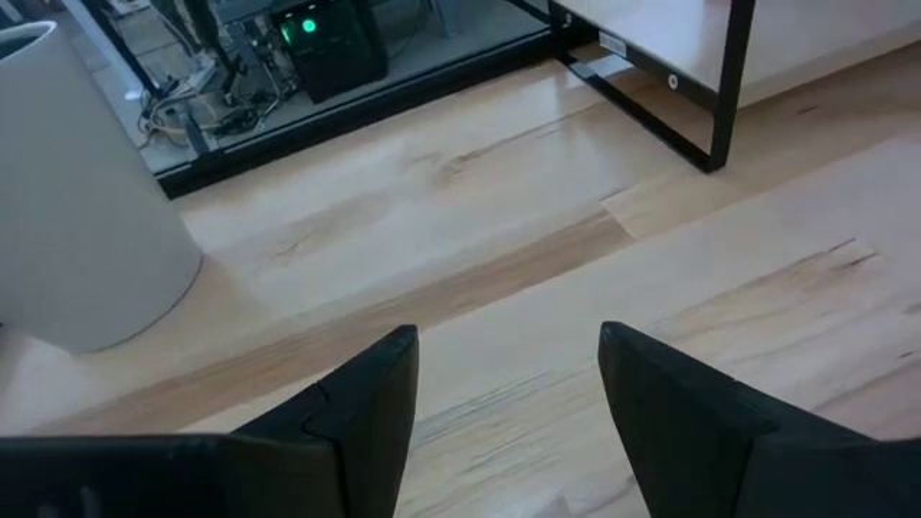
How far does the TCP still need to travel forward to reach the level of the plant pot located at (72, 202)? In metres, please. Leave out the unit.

0.118

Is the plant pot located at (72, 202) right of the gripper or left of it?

left

